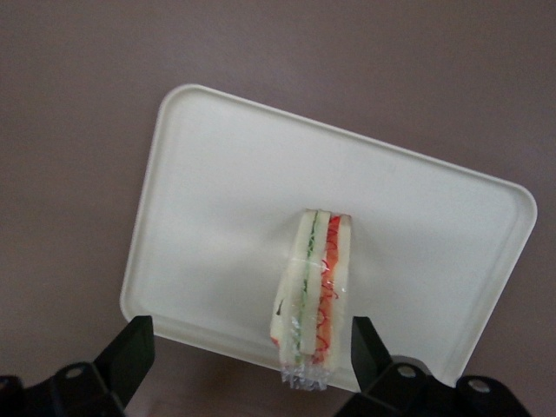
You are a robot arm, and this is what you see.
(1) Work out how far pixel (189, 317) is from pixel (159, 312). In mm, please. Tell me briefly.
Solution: In the real scene, pixel (189, 317) and pixel (159, 312) are separated by 33 mm, point to point.
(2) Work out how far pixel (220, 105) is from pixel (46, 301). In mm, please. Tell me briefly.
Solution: In the real scene, pixel (220, 105) and pixel (46, 301) are separated by 289 mm, point to point.
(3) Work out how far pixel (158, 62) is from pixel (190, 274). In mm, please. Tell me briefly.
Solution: In the real scene, pixel (158, 62) and pixel (190, 274) are separated by 209 mm, point to point.
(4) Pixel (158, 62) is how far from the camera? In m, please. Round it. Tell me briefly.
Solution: The estimated depth of pixel (158, 62) from the camera is 0.31 m.
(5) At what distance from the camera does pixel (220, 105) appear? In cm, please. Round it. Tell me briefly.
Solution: Pixel (220, 105) sits 32 cm from the camera.
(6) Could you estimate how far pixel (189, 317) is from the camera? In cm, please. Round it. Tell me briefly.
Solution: From where the picture was taken, pixel (189, 317) is about 36 cm away.
